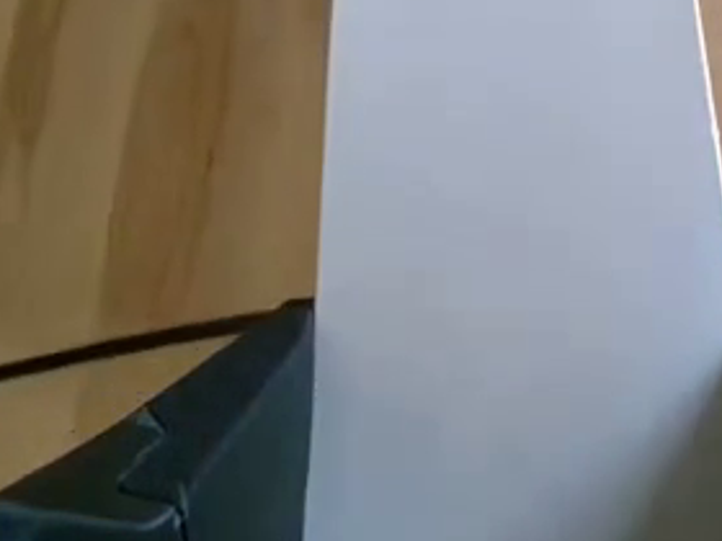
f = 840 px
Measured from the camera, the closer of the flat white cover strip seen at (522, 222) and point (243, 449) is point (243, 449).
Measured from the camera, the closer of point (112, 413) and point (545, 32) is point (545, 32).
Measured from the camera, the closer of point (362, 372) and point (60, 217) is point (362, 372).
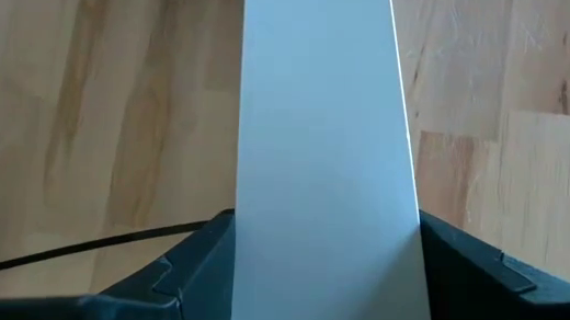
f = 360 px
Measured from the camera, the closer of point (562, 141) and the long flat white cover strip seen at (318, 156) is the long flat white cover strip seen at (318, 156).
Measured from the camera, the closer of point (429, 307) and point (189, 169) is point (429, 307).
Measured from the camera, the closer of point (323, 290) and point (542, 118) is point (323, 290).
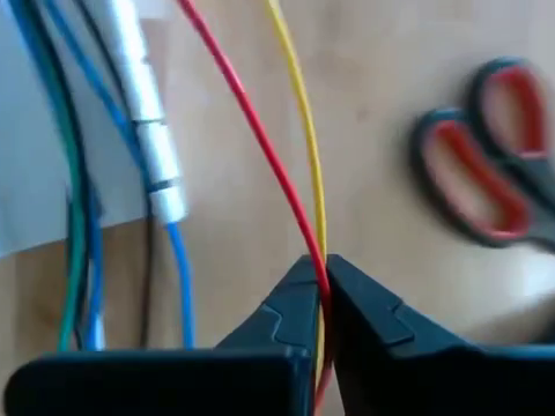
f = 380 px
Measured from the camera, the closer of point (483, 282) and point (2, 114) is point (2, 114).
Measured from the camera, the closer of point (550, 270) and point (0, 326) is point (0, 326).
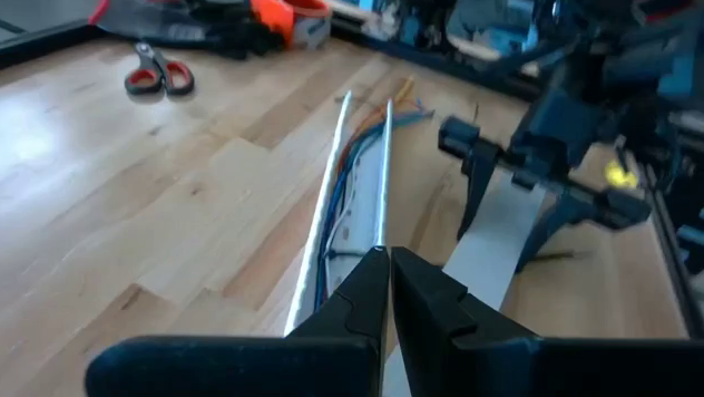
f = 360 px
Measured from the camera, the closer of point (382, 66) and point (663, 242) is point (663, 242).
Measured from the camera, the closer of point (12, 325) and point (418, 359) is point (418, 359).
